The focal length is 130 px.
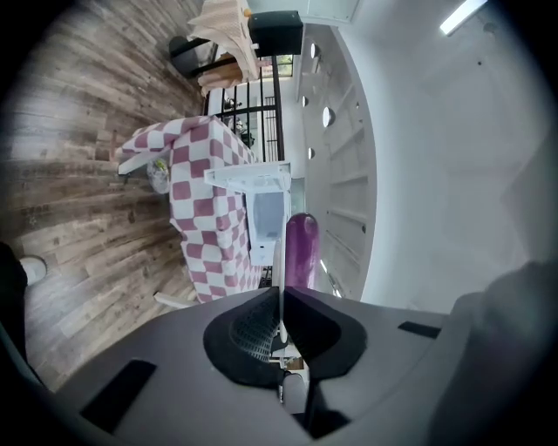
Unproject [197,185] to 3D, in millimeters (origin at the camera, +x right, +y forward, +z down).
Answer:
(-297, 423, -132)

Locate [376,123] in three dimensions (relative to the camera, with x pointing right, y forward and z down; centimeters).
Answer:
(126.9, 124.6, -130.5)

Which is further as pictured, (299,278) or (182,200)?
(182,200)

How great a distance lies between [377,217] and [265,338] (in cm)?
194.3

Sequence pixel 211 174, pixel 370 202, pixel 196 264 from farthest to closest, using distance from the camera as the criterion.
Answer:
pixel 370 202, pixel 196 264, pixel 211 174

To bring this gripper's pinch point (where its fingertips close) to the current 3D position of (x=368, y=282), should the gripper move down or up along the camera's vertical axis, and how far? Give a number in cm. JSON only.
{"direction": "down", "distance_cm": 89.2}

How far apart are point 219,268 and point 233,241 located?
0.428 feet

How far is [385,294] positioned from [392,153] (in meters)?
2.280

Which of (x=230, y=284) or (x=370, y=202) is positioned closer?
(x=230, y=284)

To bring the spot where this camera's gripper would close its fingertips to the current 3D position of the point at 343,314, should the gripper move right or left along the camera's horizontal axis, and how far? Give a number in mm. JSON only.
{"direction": "right", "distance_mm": 27}

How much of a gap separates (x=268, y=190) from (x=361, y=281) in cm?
214.1

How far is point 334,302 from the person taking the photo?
2.83 inches

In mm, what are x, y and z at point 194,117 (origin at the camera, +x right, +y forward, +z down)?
(-311, 357, -389)

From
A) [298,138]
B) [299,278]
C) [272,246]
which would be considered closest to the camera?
[299,278]

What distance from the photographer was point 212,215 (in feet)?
1.485

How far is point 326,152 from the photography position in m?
5.235

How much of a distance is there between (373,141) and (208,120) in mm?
1861

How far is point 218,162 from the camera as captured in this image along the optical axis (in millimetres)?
428

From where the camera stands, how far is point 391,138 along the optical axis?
1.274 metres

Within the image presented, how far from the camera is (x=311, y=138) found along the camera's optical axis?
504.2 cm

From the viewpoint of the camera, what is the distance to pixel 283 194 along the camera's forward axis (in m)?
0.693

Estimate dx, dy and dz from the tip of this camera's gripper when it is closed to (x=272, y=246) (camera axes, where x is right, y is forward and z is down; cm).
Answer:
(-4.9, 65.2, 8.6)

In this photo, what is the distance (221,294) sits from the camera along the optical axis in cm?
54.4

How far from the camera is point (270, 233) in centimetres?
80.9

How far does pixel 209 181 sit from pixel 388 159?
6.709 ft

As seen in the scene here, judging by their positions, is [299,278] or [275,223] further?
[275,223]

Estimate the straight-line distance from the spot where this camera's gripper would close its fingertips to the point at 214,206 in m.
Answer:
0.428
